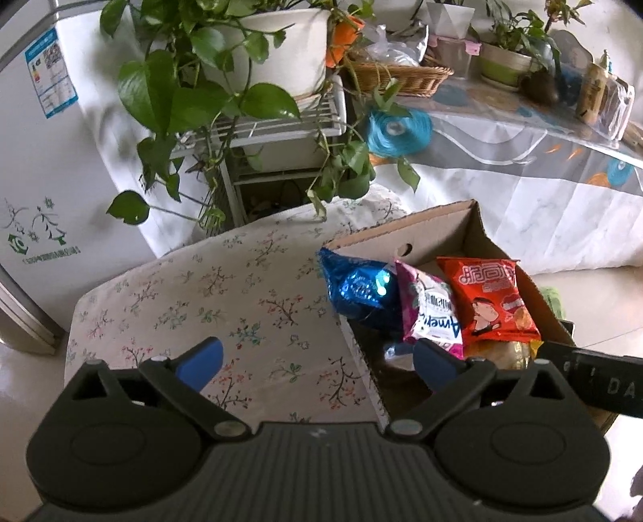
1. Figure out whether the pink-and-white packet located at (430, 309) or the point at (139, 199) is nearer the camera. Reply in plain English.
Of the point at (139, 199) and the pink-and-white packet located at (430, 309), nearest the camera position is the pink-and-white packet located at (430, 309).
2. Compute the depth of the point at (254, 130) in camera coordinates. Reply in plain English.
Seen from the camera, the point at (254, 130) lies at a depth of 35.0 centimetres.
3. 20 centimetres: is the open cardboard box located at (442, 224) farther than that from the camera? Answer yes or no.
Yes
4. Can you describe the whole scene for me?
A black gripper reaches toward an open cardboard box holding several shiny snack packets, beside a surface covered in floral-patterned cloth. Behind it, a leafy trailing plant hangs over a white rack, with a pale appliance on the left. On the right, a cloth-covered table holds a wicker basket, potted plants and other household items.
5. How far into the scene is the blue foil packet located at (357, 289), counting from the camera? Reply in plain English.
In this image, the depth of the blue foil packet located at (357, 289) is roughly 22.9 centimetres.
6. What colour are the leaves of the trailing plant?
The leaves are green.
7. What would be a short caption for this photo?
Gripper reaching toward a box of snacks
